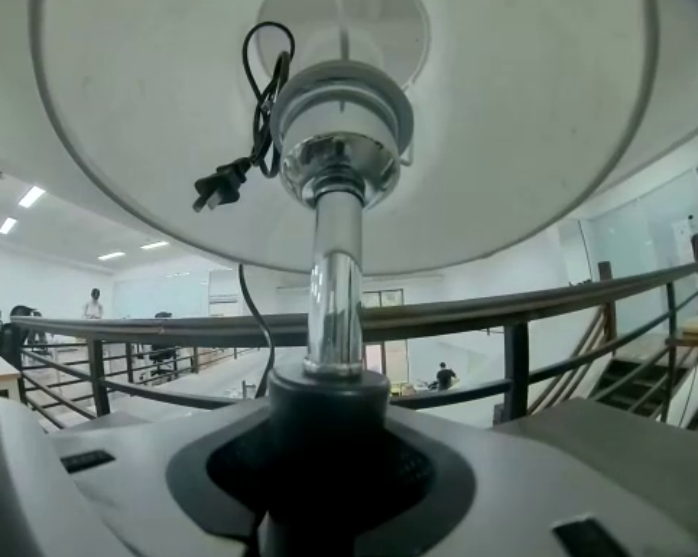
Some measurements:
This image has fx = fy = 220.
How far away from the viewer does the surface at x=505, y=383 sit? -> 48.1 centimetres
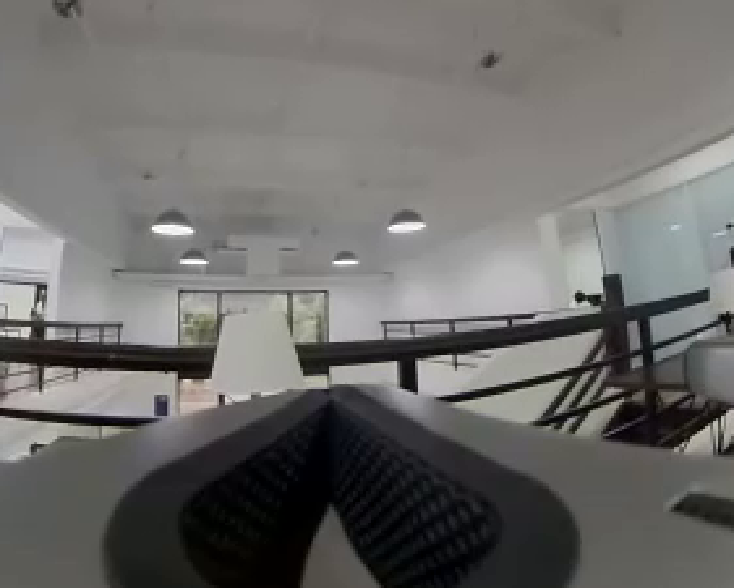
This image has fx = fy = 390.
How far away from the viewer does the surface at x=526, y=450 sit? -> 8.6 centimetres
